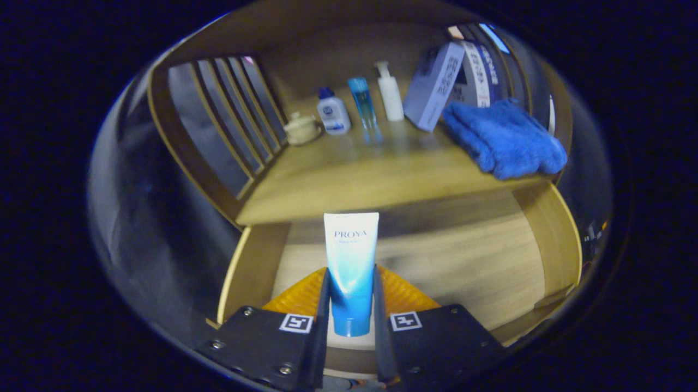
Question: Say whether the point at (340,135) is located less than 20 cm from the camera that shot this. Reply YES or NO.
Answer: NO

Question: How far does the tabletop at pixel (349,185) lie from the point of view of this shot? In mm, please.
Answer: Roughly 239 mm

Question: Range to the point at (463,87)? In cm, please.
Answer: Roughly 23.9 cm

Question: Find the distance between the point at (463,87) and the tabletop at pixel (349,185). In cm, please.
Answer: Roughly 34.8 cm

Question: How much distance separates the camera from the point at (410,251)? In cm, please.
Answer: Roughly 26.3 cm

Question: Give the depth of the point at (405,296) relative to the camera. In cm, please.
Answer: Roughly 9.0 cm

